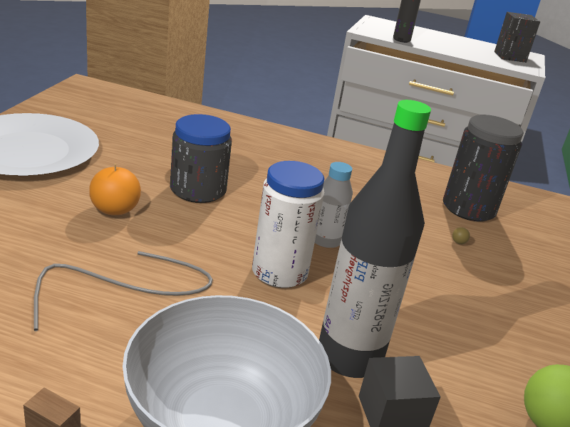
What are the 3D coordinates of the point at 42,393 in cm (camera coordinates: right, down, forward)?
(-21.8, 16.2, 58.2)

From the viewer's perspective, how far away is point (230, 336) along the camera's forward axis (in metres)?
0.682

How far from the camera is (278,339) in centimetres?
67.2

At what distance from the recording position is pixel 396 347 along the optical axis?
755mm

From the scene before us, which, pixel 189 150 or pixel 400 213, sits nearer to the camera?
pixel 400 213

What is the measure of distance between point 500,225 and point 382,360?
472mm

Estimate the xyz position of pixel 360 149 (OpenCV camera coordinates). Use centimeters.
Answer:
(14.0, -12.0, 121.0)

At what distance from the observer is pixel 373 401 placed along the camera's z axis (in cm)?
64.0

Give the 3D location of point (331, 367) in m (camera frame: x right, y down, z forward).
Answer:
(0.051, 0.168, 0.707)

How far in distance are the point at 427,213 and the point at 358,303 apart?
0.421 meters

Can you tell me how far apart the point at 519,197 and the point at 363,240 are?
2.011ft

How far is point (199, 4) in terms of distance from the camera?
2.056 meters

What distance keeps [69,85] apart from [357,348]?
87.2cm

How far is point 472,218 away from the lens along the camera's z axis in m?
1.028

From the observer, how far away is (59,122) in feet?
3.612

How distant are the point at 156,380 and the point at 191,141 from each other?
0.387 meters

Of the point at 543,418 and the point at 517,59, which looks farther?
the point at 517,59

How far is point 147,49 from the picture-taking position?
75.68 inches

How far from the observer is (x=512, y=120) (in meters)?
1.770

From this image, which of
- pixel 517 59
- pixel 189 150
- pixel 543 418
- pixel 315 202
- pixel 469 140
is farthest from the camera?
pixel 517 59

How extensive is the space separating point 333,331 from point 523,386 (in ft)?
0.758

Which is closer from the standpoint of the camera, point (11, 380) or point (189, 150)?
point (11, 380)

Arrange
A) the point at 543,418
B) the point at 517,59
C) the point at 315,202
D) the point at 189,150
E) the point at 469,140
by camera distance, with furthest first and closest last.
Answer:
the point at 517,59, the point at 469,140, the point at 189,150, the point at 315,202, the point at 543,418
